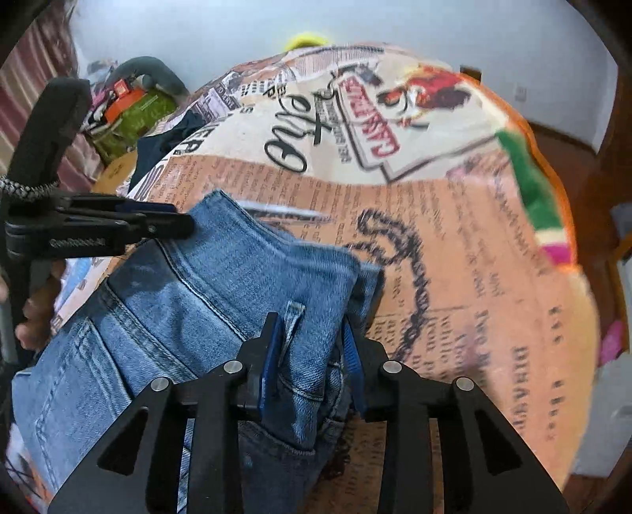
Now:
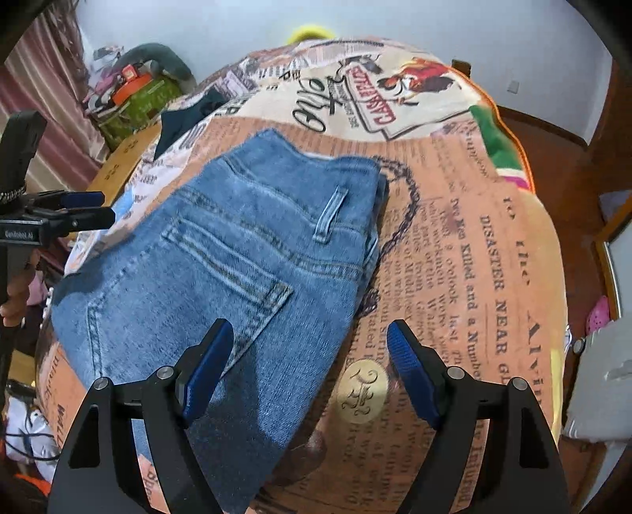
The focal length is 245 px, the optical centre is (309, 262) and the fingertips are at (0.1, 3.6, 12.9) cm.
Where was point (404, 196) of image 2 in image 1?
[406, 298]
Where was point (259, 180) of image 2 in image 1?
[195, 280]
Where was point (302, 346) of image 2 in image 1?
out of view
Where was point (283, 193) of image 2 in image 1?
[220, 308]
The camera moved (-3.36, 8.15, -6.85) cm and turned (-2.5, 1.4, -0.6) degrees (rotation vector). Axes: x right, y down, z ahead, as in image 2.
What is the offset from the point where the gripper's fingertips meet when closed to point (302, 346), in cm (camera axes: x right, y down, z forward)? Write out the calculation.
In image 1: out of view, so can't triangulate
Depth ≈ 13.1 cm
Right of the camera ≈ -0.4 cm
Down from the camera ≈ 4.7 cm
Offset = (right, down, depth) - fingertips = (-0.4, 4.7, 13.1) - (0.1, 3.6, 12.9) = (-0.5, 1.1, 0.2) cm
Between the fingers? maybe
